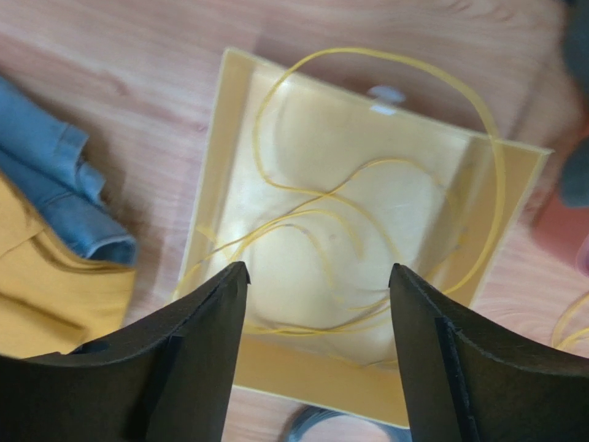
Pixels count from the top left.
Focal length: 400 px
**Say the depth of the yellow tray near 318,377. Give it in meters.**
Approximately 0.29 m

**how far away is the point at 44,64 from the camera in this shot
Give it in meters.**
Approximately 0.27 m

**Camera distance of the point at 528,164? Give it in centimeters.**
Approximately 22 cm

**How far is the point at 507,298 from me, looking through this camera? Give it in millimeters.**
Approximately 299 mm

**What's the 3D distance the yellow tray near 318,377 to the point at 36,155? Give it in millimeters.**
Approximately 234 mm

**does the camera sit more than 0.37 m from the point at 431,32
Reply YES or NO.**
NO

